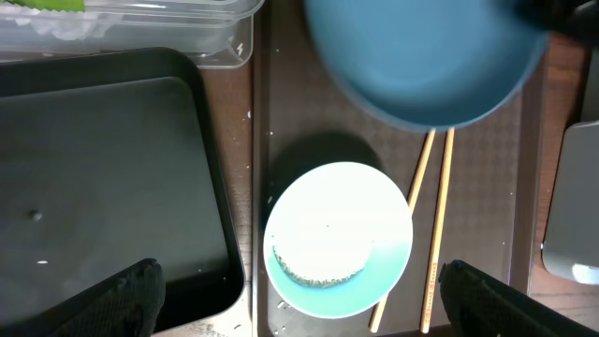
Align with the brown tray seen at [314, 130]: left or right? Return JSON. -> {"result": "right"}
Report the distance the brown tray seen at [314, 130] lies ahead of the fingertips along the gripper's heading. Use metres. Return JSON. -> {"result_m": 0.183}
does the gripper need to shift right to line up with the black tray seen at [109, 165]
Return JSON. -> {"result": false}
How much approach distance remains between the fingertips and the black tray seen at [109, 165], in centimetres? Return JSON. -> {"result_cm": 13.2}
